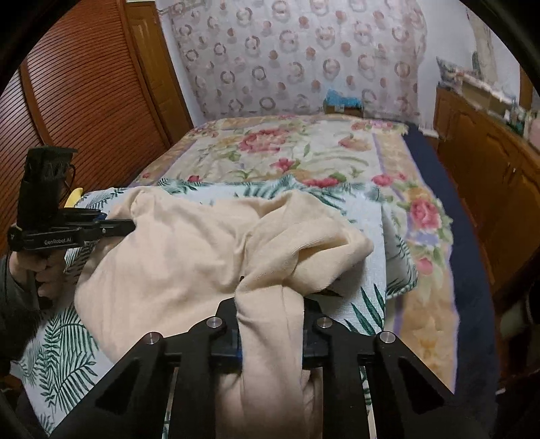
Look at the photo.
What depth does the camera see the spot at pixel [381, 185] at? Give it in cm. 68.4 cm
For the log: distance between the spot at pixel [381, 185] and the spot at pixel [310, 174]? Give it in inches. 10.9 in
